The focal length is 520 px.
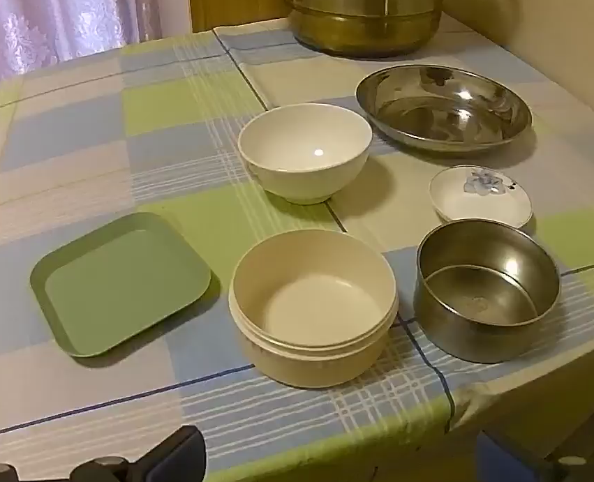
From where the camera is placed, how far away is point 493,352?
0.347 metres

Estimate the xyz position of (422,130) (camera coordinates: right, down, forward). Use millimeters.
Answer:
(145, -132, 592)

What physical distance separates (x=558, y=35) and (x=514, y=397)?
2.095 ft

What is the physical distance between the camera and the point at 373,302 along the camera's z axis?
388 mm

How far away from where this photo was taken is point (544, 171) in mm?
546

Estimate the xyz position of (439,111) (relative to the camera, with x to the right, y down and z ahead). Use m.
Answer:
(0.175, -0.166, 0.625)

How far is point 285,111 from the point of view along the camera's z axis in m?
0.525

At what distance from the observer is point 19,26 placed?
1458 millimetres

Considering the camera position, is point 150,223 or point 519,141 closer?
point 150,223

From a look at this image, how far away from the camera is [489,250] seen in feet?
1.353

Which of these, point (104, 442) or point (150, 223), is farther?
point (150, 223)

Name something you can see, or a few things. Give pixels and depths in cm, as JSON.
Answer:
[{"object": "cream round bowl", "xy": [313, 306], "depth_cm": 40.0}, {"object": "small steel bowl", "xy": [485, 289], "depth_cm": 40.9}, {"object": "blue flower", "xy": [482, 181], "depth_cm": 50.8}, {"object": "green square plate", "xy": [121, 283], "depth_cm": 42.5}, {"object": "wide steel basin", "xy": [443, 109], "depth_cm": 63.1}, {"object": "white bowl", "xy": [303, 151], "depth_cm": 52.1}]

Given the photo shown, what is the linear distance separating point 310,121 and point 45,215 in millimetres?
293

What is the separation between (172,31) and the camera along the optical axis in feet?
5.207

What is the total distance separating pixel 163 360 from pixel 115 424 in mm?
61

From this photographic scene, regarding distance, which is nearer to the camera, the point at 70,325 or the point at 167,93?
the point at 70,325

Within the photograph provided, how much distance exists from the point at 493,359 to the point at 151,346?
25.4cm

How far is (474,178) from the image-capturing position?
0.510 m
